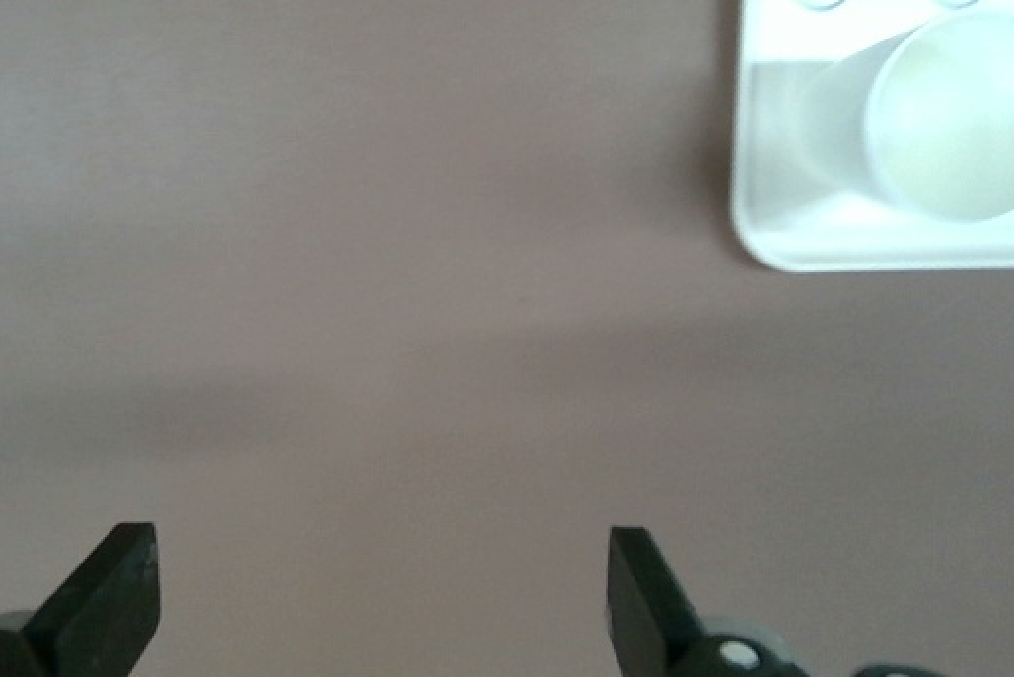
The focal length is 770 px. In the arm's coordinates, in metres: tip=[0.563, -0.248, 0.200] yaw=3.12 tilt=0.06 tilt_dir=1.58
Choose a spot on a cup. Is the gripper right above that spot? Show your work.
Cup: at (930, 123)
Where the gripper would land: (408, 345)
Gap right in the picture ≈ 0.239 m
Gap up in the picture ≈ 0.099 m
Picture right, in the arm's axes = (cos(yaw), sin(yaw)) = (cos(3.12), sin(3.12)) = (-1.000, 0.022)
Picture up, in the arm's axes = (-sin(yaw), cos(yaw)) = (-0.022, -1.000)
Move = gap right × picture right + gap up × picture up = 0.239 × (-1.000, 0.022) + 0.099 × (-0.022, -1.000) = (-0.241, -0.094) m
Target = tip + move = (0.563, -0.248) + (-0.241, -0.094) = (0.322, -0.342) m
Length of the move = √((-0.241)² + (-0.094)²) = 0.259 m
Lined up (within 0.02 m)? 0.259 ≥ 0.02, so no
